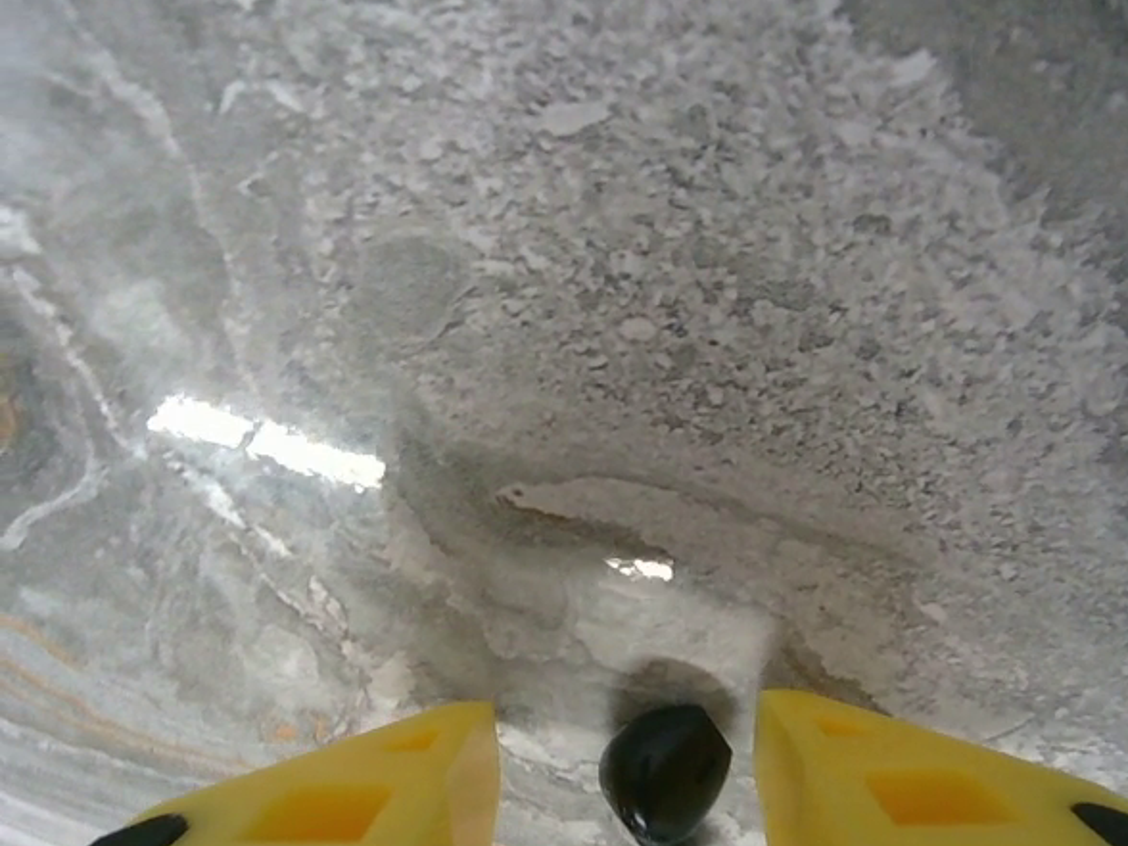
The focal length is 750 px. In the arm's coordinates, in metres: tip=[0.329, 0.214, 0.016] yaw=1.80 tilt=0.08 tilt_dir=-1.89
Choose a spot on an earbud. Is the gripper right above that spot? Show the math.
Earbud: at (664, 762)
Where the gripper would land: (624, 729)
Gap right in the image ≈ 0.005 m
Gap up in the image ≈ -0.002 m
Image right, in the arm's axes = (cos(yaw), sin(yaw)) = (cos(1.80), sin(1.80)) = (-0.227, 0.974)
Image up, in the arm's axes = (-sin(yaw), cos(yaw)) = (-0.974, -0.227)
Move = gap right × image right + gap up × image up = 0.005 × (-0.227, 0.974) + (-0.002) × (-0.974, -0.227) = (0.001, 0.005) m
Target = tip + move = (0.329, 0.214) + (0.001, 0.005) = (0.330, 0.219) m
Length of the move = √(0.001² + 0.005²) = 0.005 m
Lined up (within 0.02 m)? 0.005 < 0.02, so yes
